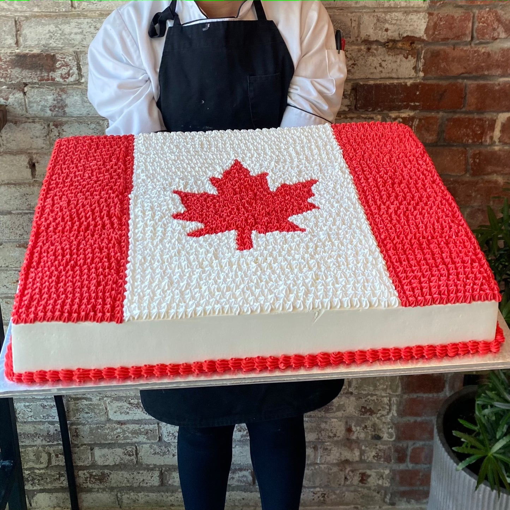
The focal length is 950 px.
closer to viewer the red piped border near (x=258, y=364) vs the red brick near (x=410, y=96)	red piped border
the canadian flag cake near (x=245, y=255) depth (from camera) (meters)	1.3
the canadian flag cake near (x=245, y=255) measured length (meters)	0.6
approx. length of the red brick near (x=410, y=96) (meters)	0.2
